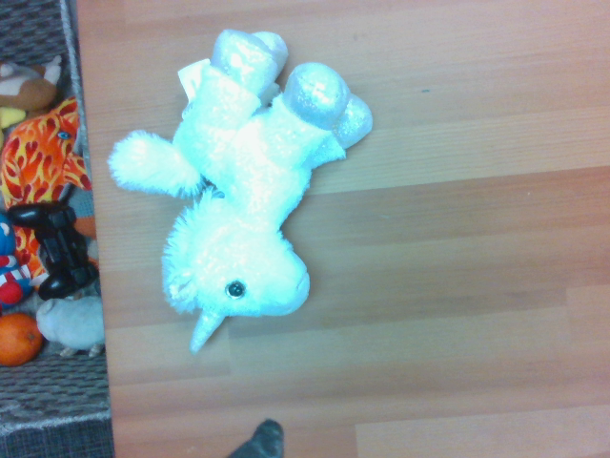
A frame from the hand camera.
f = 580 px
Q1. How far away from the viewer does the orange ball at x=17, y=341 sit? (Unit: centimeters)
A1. about 83.1 centimetres

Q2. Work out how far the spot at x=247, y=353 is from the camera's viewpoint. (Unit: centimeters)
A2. about 43.7 centimetres

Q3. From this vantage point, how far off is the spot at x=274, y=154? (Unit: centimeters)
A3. about 39.0 centimetres

